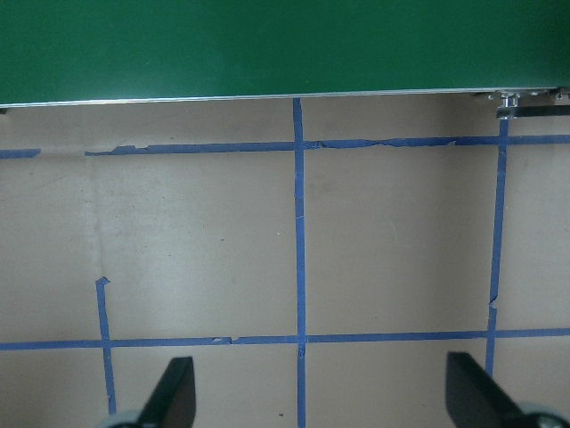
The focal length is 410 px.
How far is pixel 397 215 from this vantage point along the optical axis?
1.625ft

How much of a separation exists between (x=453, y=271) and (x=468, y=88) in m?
0.222

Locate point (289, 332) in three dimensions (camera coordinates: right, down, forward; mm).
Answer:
(2, 149, 518)

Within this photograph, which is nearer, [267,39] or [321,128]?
[267,39]

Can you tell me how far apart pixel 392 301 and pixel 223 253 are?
217 millimetres

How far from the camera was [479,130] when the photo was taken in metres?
0.480

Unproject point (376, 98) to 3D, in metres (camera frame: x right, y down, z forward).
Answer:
(0.101, -0.132, 0.474)

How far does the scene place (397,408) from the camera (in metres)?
0.535

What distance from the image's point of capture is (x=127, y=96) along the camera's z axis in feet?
1.317

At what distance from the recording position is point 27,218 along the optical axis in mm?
494

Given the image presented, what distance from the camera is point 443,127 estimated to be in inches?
18.87

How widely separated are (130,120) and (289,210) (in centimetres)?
21.3

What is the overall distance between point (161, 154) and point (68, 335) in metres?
0.260

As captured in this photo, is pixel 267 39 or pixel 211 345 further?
pixel 211 345

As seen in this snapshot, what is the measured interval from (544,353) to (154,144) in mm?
551

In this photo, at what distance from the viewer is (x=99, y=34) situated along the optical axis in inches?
15.53

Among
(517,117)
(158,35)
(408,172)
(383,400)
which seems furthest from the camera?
(383,400)

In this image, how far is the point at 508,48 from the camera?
0.397 meters

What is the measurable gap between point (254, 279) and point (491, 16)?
377mm

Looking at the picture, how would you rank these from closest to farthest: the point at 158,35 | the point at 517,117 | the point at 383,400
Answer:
the point at 158,35 → the point at 517,117 → the point at 383,400

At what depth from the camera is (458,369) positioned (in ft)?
0.440

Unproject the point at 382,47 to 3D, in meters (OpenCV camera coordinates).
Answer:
(0.090, -0.159, 0.396)
